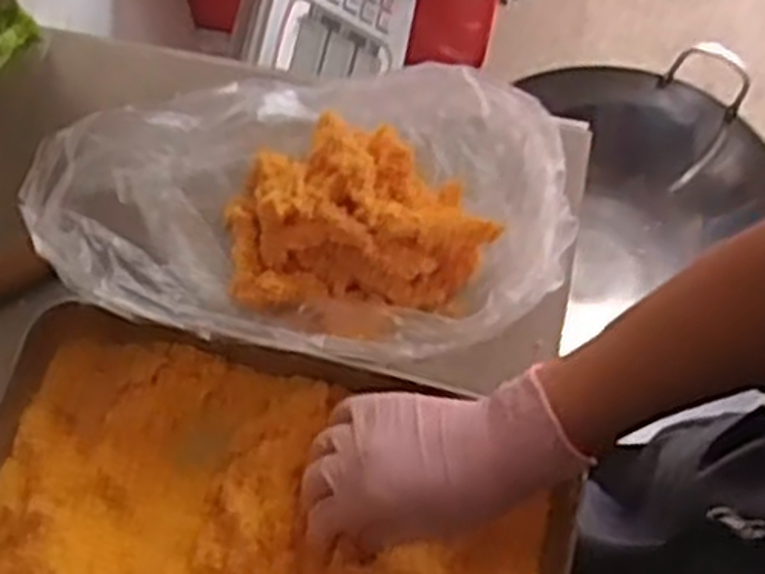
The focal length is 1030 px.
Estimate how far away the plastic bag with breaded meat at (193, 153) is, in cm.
67.9
